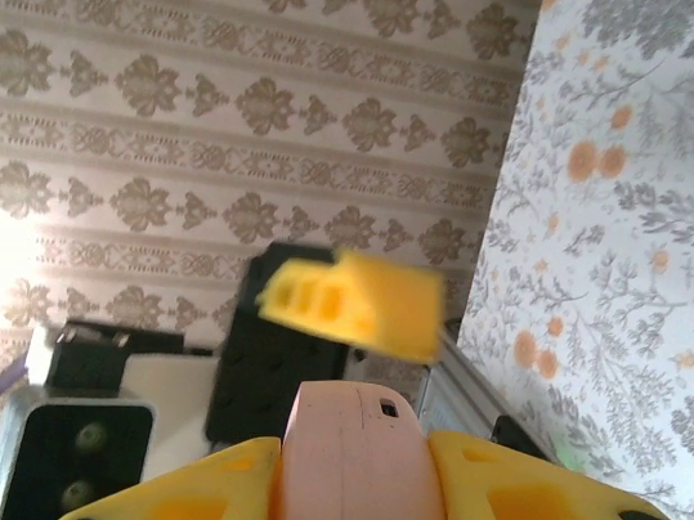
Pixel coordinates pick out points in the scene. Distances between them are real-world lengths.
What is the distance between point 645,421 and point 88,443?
1.290 feet

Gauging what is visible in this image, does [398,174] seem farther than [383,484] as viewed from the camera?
Yes

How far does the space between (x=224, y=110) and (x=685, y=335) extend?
0.524 meters

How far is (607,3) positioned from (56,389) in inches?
21.26

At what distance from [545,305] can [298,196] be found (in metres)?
0.333

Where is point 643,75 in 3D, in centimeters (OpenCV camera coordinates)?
(25.0, -15.6, 42.0)

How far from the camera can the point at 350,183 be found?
67.3 centimetres

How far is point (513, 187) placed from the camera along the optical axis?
1.955 ft

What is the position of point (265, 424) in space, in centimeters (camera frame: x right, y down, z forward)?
(-3.1, 6.2, 18.9)

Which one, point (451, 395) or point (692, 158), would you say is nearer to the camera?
point (692, 158)

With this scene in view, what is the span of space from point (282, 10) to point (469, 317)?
44.4 cm

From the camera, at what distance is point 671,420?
14.26 inches

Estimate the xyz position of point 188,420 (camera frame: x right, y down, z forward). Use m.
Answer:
(-0.061, 0.062, 0.192)

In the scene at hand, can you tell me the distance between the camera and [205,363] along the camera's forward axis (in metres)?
0.201

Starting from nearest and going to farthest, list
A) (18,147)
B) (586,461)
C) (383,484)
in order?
(383,484) < (586,461) < (18,147)

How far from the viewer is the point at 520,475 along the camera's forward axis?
0.237ft

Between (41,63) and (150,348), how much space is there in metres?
0.507

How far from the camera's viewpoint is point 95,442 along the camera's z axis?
0.158 meters

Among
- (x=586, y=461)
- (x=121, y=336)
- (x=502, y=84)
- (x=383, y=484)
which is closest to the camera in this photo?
(x=383, y=484)

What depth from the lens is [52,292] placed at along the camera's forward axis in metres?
0.634

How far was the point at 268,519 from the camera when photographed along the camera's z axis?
6.9cm

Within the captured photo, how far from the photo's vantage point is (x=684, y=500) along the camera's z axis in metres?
0.346

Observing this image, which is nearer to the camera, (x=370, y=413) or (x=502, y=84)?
(x=370, y=413)
